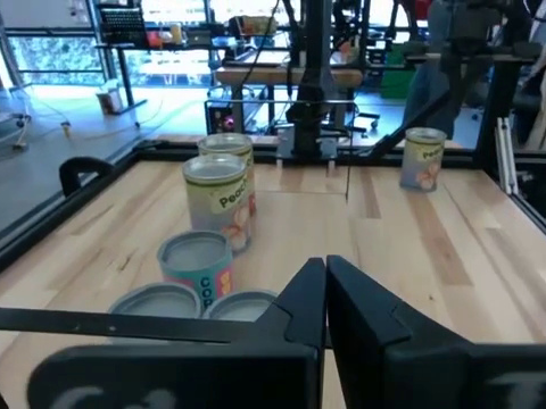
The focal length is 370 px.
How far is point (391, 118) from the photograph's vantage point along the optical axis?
3.546m

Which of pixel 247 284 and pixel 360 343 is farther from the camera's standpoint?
pixel 247 284

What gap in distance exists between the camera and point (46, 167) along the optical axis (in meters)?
2.855

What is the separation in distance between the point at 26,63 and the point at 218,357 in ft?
17.705

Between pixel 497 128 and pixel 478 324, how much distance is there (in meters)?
0.459

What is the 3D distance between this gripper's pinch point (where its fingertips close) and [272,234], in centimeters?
34.6

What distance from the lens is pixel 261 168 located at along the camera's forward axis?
2.469 ft

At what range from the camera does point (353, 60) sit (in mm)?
2005

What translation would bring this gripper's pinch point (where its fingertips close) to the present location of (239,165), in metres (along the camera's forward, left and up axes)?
(0.286, 0.050, 0.062)

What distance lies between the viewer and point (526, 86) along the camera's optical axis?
198.0 centimetres

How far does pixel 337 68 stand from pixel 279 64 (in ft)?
1.084

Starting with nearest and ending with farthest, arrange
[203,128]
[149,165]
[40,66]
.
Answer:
[149,165], [203,128], [40,66]

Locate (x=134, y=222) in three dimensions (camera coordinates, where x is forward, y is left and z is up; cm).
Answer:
(57.5, 21.2, -2.7)

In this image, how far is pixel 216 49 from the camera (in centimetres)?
363.4

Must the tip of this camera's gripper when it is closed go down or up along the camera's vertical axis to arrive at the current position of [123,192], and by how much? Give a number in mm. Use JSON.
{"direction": "up", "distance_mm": 41}

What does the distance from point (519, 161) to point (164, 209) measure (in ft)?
2.253

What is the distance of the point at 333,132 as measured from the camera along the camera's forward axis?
776mm

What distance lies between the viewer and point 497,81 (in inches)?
25.70

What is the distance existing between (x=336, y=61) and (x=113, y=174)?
1643mm

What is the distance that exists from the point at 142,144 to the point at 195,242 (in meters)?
0.556

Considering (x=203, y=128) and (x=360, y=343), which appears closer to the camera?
(x=360, y=343)

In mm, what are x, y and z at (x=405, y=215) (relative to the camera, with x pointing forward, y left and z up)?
(575, -210, -17)

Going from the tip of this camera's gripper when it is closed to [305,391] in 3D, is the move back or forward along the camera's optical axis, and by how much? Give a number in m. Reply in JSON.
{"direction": "back", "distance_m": 0.072}

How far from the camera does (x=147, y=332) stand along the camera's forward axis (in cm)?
14.2

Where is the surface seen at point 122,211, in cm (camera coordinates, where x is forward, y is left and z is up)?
(60.5, 24.3, -1.2)

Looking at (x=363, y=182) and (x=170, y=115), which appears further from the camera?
(x=170, y=115)

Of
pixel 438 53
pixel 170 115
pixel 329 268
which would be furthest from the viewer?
pixel 170 115
